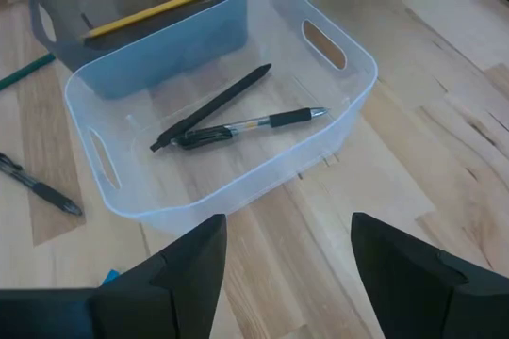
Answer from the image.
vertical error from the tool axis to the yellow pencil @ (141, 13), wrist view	11 cm up.
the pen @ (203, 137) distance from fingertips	18 cm.
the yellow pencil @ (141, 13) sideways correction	16 cm left.
